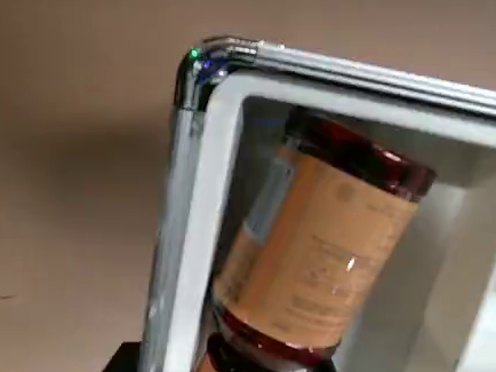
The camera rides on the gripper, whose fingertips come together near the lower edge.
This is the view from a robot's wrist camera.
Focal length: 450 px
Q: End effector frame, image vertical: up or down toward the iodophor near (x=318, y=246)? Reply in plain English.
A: Judging by the wrist camera, the tool tip reaches alignment with the iodophor near (x=318, y=246) by moving up.
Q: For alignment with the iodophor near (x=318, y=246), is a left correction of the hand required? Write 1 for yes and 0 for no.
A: 0
